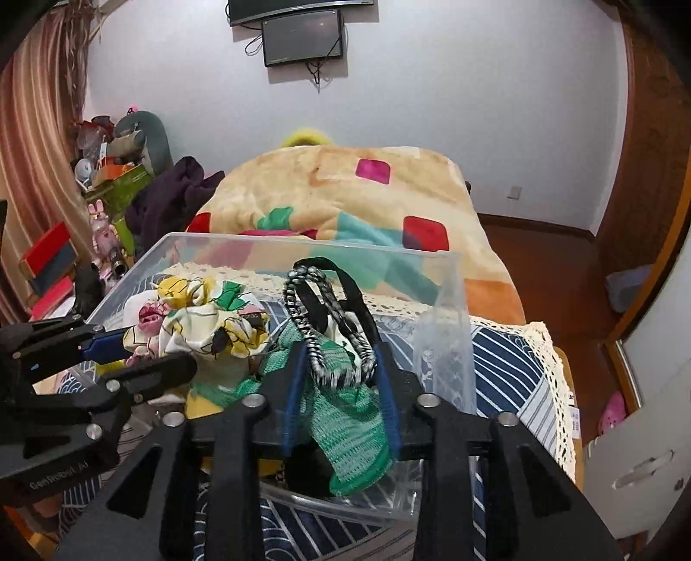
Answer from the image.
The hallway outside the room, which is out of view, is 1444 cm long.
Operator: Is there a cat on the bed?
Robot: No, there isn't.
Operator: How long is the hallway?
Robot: The hallway is 1444 cm long.
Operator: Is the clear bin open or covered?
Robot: The clear bin is open at the top.
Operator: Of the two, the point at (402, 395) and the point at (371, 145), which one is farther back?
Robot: point at (371, 145)
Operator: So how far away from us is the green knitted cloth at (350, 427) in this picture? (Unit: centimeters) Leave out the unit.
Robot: 9.8
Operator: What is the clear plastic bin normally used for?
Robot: It is normally used for storing and holding items.
